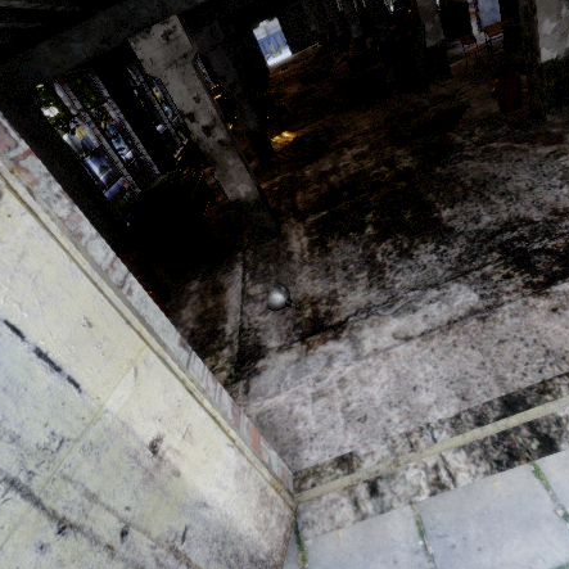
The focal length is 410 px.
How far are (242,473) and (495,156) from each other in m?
6.80

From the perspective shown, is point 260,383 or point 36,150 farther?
point 36,150

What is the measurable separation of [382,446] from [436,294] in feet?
6.80

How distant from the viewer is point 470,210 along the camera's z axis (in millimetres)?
6011

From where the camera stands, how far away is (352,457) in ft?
12.2

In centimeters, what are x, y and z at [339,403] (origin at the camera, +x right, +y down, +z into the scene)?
(60, 125, 427)

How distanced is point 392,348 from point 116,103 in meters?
10.9

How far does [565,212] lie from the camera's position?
4.99 meters

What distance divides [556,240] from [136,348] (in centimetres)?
479

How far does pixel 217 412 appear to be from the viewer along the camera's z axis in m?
2.93

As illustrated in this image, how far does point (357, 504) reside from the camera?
11.2ft

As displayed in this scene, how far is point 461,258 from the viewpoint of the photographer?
5.21 meters

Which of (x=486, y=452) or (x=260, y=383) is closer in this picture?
(x=486, y=452)

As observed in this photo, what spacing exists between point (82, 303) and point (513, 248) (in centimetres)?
478

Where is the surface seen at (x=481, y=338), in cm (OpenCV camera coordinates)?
(205, 56, 407)

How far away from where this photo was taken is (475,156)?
7.34 metres

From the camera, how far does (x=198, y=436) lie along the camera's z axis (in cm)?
273

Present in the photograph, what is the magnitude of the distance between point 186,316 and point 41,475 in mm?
5457

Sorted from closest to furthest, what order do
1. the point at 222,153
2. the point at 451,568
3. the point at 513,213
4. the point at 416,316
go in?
the point at 451,568 < the point at 416,316 < the point at 513,213 < the point at 222,153

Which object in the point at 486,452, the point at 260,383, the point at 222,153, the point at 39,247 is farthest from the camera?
the point at 222,153

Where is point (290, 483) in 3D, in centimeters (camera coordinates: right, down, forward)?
(8, 181, 376)

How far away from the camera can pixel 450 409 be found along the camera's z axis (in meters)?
3.63

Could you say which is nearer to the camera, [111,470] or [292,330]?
[111,470]
